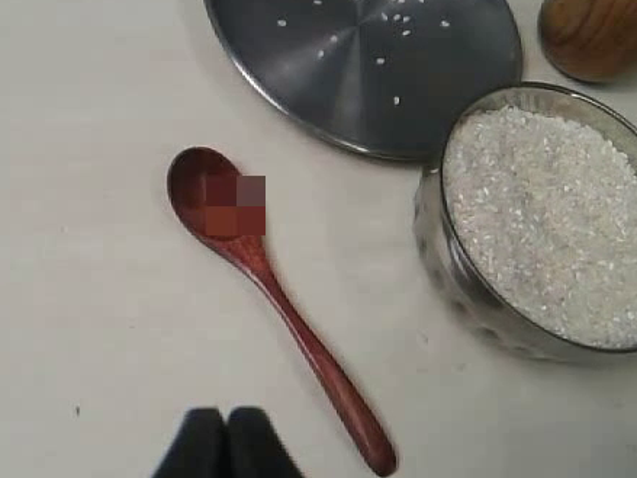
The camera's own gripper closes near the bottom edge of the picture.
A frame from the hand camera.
What's the fingertip-to-target distance if the target is the spoon at (198,167)? A rough figure will do. Don't use digits.
Answer:
Twenty-five centimetres
Determine the left-right offset of the bowl at (485,311) from the fingertips. A rough figure will do. Don't use digits.
Answer:
Twelve centimetres right
If the end effector travels 34 centimetres straight along where it's pointed, does it stop short of the bowl at (485,311)?
Answer:
No
